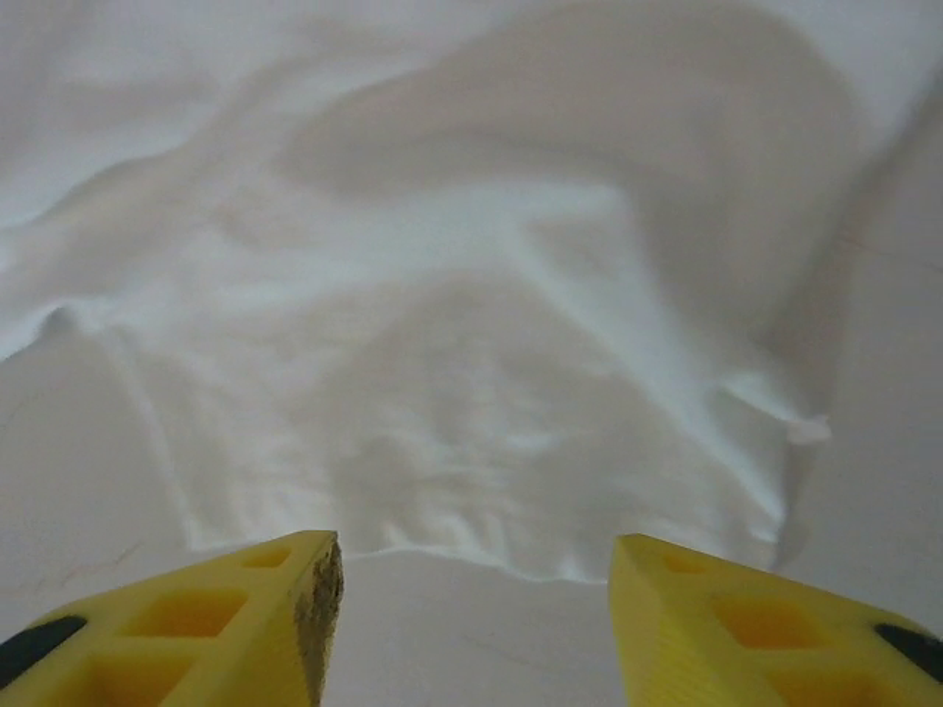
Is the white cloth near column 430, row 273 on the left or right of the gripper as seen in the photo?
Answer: left
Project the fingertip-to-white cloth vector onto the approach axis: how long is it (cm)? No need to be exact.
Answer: 8
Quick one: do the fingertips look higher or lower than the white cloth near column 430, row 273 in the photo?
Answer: lower
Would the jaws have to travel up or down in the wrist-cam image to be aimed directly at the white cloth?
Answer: up
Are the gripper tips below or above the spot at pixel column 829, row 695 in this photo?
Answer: above
